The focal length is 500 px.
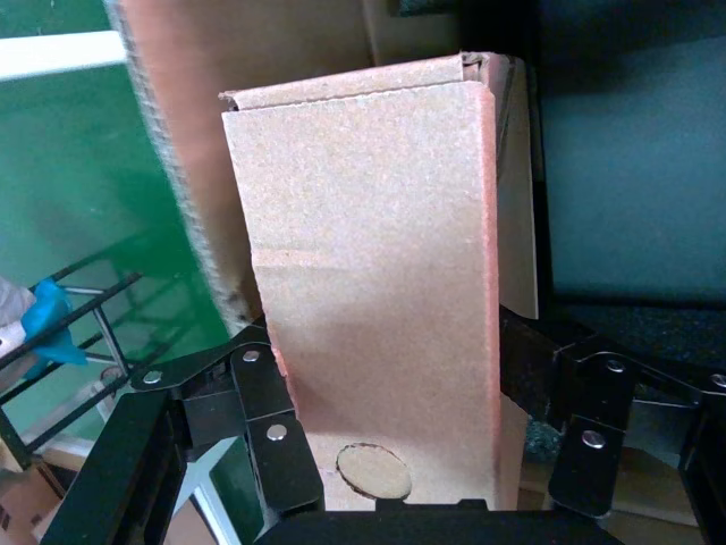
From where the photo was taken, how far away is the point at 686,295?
12.73 inches

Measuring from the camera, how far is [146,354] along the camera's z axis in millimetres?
1711

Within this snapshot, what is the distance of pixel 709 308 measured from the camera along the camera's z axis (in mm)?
322

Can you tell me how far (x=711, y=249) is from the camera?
0.306 m

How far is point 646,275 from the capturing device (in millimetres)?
329
